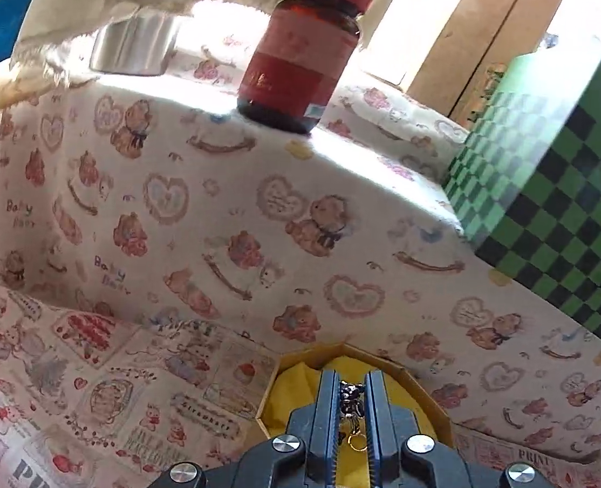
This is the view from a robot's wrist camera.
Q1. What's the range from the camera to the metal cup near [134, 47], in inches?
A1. 7.9 in

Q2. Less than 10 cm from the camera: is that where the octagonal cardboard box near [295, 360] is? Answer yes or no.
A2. No

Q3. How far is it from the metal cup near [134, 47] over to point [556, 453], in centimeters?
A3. 55.3 cm

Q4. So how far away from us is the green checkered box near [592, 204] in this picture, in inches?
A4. 4.4 in

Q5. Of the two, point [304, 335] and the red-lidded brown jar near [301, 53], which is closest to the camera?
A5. The red-lidded brown jar near [301, 53]

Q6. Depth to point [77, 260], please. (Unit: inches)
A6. 9.2 in

